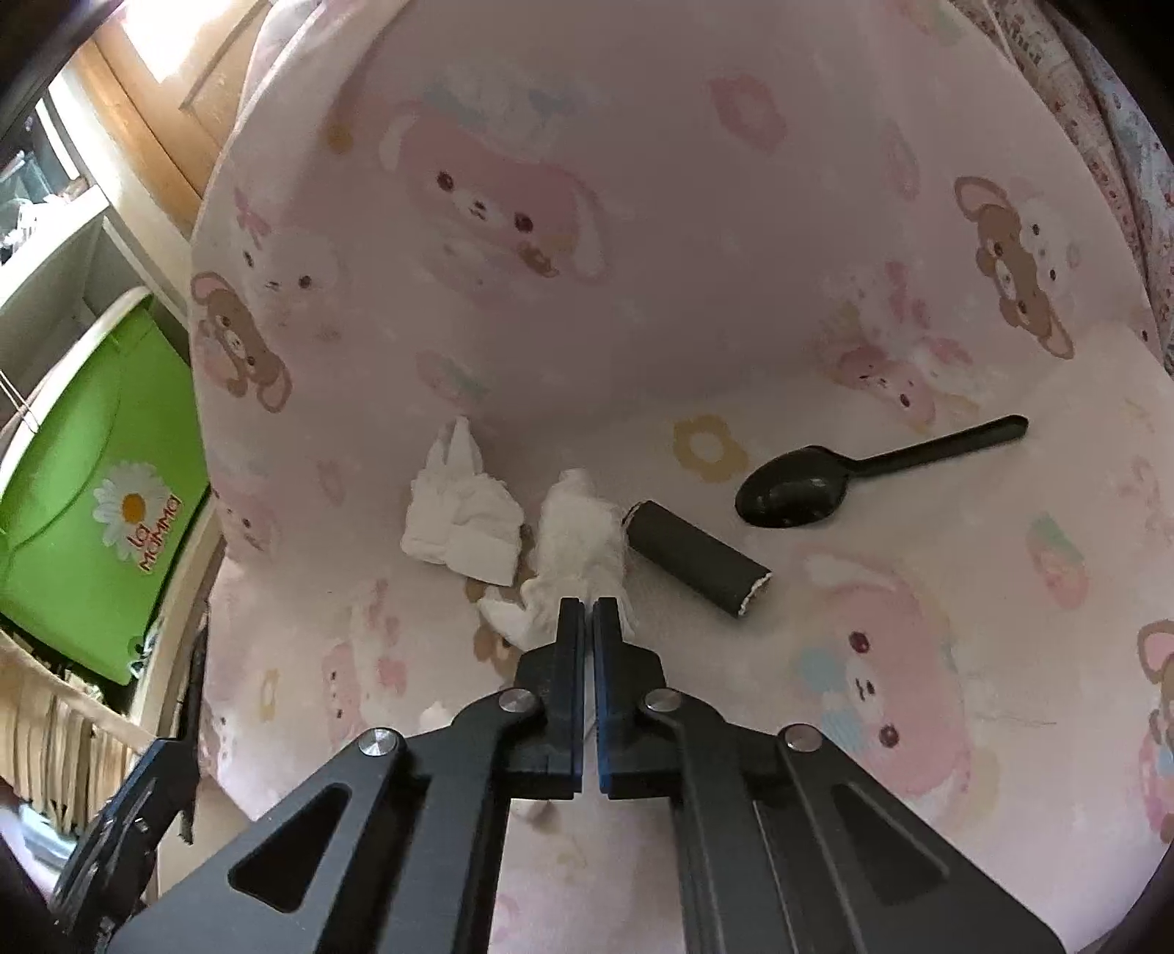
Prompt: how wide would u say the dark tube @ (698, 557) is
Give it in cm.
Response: 1.7 centimetres

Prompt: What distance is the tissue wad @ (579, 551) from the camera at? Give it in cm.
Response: 12.9 centimetres

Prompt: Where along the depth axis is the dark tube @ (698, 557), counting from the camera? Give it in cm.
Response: 12.9 centimetres

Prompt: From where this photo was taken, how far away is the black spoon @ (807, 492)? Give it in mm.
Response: 128 millimetres

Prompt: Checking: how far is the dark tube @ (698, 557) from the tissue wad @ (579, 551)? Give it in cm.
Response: 3.5 centimetres

